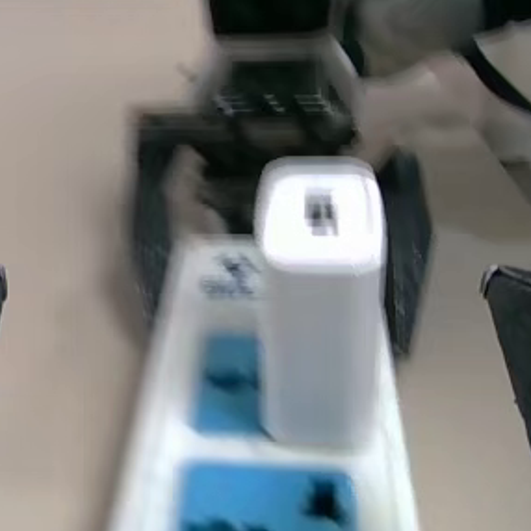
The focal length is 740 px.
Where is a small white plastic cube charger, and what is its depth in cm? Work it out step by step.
Position in the image: (320, 292)
Endpoints: (258, 304), (380, 302)
Size in pixels = √((380 − 258)² + (304 − 302)²) = 122 px
Actual size ≈ 2.2 cm
Distance = focal length × actual size ÷ size in pixels = 740 × 2.2 ÷ 122 = 13.3 cm
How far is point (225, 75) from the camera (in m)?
0.246
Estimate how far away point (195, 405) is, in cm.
16.3
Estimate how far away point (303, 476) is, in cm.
14.5
